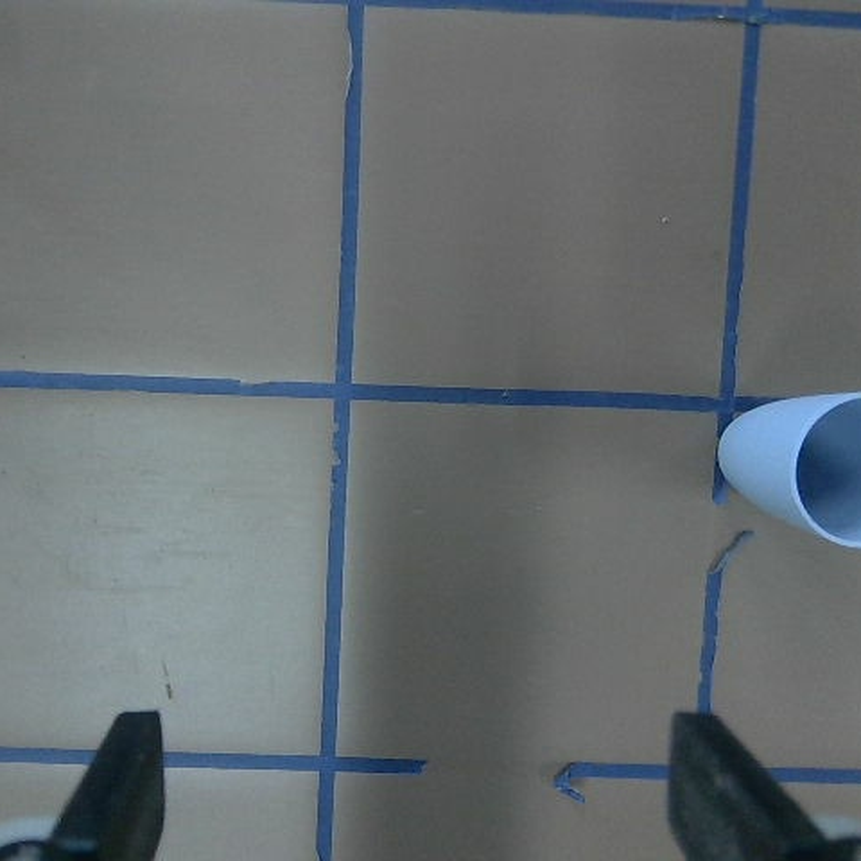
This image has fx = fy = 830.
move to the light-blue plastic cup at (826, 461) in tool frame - right: 0.28 meters, then up: 0.00 meters, then forward: 0.35 meters
